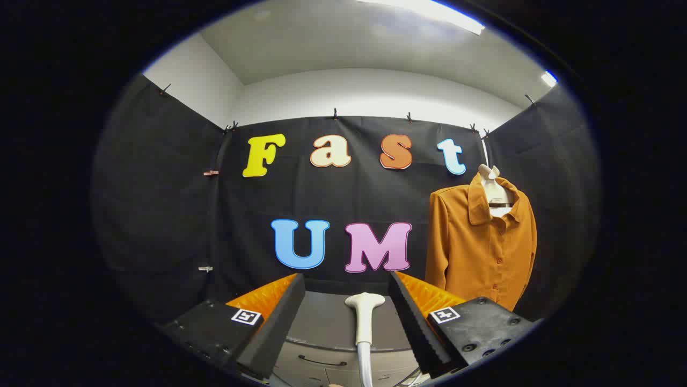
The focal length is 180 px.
Input: Could you check if the orange button-up shirt at x=482, y=244 is closer to the camera than 19 cm?
Output: no
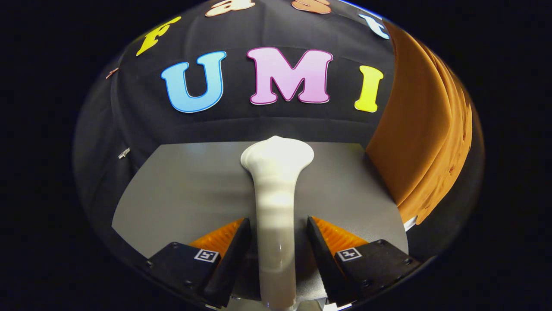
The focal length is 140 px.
Input: Could you check if point x=158, y=157 is closer to the camera than 44 cm?
Output: yes
